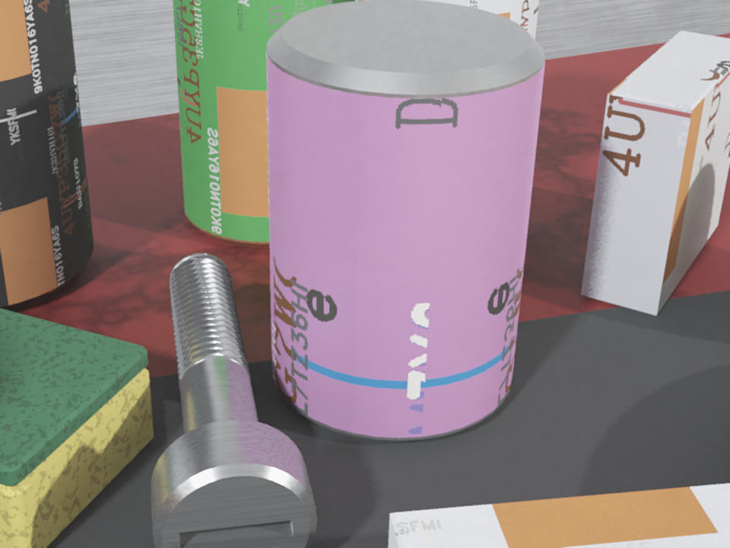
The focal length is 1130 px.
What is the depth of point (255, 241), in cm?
42.3
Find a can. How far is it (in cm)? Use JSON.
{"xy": [398, 212], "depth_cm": 28.5}
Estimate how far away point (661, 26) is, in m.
0.919
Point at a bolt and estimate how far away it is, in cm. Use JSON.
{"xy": [229, 458], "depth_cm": 25.5}
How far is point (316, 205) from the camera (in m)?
0.292
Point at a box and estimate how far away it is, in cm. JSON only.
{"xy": [660, 173], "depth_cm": 36.8}
